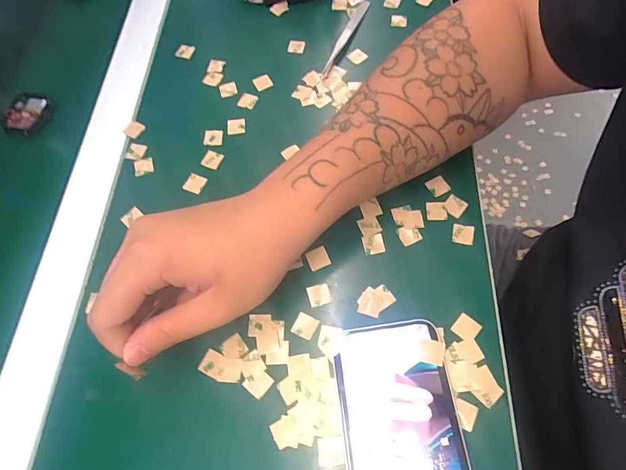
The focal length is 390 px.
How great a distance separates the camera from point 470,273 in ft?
0.896

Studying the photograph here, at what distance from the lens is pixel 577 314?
0.246 m

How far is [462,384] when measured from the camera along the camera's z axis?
0.801ft

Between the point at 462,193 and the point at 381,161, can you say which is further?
the point at 462,193

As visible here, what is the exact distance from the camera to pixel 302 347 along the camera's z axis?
0.873ft

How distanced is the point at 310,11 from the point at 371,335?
34.3 cm

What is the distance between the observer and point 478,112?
0.883 feet

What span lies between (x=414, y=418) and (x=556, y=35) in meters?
0.265

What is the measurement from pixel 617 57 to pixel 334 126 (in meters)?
0.173

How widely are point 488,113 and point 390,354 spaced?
0.183 meters

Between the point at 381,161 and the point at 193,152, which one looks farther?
the point at 193,152

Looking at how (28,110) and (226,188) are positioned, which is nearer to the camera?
(226,188)

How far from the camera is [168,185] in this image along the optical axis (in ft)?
1.100

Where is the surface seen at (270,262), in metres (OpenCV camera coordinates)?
(-0.024, 0.016, 0.230)

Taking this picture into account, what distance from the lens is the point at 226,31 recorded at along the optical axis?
0.398m

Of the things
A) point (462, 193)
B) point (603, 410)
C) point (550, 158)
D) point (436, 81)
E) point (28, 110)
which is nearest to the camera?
point (603, 410)

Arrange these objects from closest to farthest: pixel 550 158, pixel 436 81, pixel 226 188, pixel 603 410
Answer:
1. pixel 603 410
2. pixel 436 81
3. pixel 226 188
4. pixel 550 158

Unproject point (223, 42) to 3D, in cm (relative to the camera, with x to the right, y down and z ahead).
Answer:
(-8.7, -19.0, 39.4)

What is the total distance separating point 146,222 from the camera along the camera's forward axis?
0.223m

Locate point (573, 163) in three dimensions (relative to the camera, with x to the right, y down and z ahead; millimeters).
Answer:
(769, -212, 1104)

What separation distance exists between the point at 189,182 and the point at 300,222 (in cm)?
13.9

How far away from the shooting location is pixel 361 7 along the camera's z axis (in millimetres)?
399

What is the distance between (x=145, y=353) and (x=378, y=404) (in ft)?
0.457
